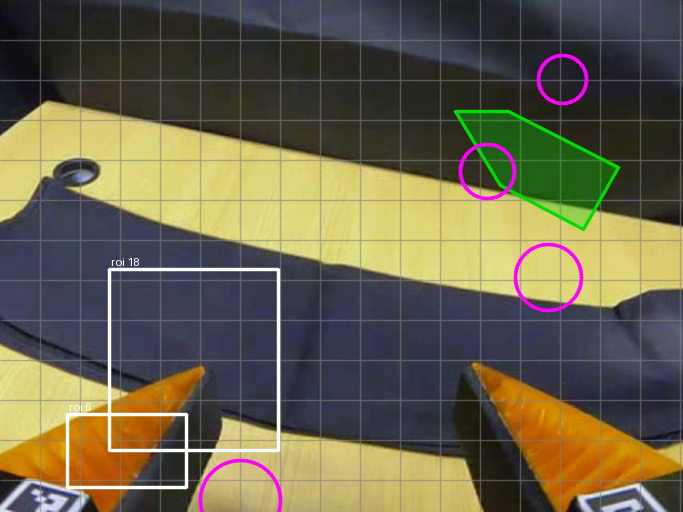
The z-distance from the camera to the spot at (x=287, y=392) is 359 millimeters.
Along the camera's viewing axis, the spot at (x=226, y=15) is 443 millimeters out.
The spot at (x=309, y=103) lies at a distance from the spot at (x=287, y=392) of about 348 millimeters.
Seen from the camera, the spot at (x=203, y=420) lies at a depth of 139 millimeters.
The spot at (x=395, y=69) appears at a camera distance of 473 millimeters.
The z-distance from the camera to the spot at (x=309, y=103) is 533 millimeters.
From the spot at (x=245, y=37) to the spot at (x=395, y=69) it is 158 millimeters.
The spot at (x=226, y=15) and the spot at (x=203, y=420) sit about 448 millimeters from each other.
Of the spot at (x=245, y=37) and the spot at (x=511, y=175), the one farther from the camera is the spot at (x=511, y=175).
